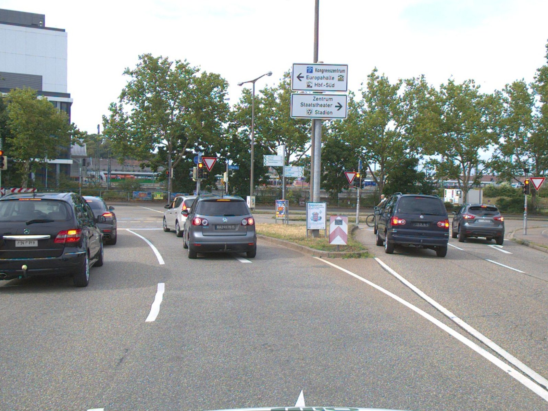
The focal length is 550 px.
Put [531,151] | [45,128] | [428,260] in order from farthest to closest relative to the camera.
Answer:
1. [531,151]
2. [45,128]
3. [428,260]

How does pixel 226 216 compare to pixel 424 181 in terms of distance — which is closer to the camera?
pixel 226 216

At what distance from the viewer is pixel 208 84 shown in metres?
48.7

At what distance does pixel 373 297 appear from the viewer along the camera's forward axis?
8.93 metres

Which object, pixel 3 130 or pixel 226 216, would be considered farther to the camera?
pixel 3 130

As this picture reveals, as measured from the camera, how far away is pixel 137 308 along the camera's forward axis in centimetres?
804

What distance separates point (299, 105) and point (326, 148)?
133 ft

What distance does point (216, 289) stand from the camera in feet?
32.0

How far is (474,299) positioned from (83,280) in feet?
21.4

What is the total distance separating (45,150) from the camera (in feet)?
160

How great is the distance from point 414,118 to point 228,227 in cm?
4936

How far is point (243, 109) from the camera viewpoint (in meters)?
56.5

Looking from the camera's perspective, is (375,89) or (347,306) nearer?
(347,306)

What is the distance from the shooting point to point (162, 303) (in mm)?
8297

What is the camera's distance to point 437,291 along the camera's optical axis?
383 inches

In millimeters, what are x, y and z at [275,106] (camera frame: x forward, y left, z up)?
(51855, -119, 8845)

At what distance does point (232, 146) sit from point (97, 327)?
48.1 meters

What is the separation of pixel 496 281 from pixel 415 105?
49883 mm

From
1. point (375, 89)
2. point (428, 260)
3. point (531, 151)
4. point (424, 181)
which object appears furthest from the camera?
point (531, 151)

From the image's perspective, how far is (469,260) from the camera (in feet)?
50.1

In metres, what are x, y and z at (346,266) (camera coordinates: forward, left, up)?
(12.91, -1.69, -1.36)

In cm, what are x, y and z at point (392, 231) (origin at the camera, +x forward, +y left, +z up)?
(1574, -339, -69)

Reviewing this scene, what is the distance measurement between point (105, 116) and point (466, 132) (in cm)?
3931
